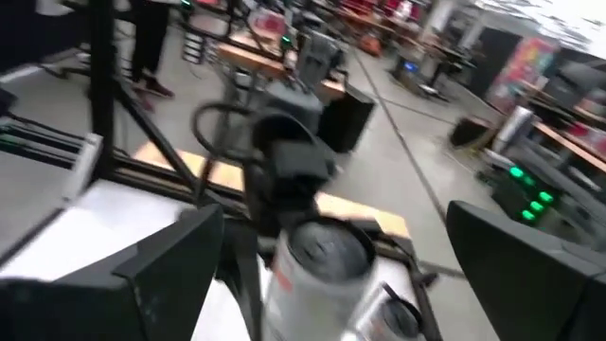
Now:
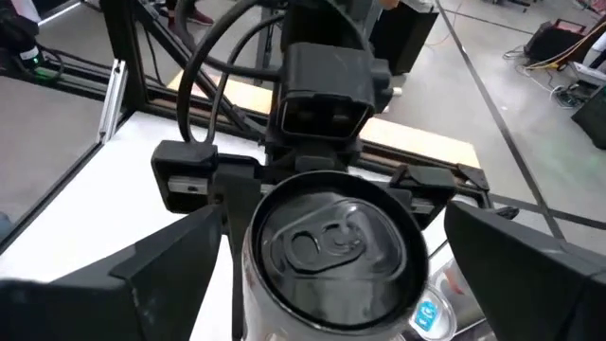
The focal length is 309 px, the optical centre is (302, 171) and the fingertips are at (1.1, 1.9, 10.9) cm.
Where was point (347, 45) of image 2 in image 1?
[303, 139]
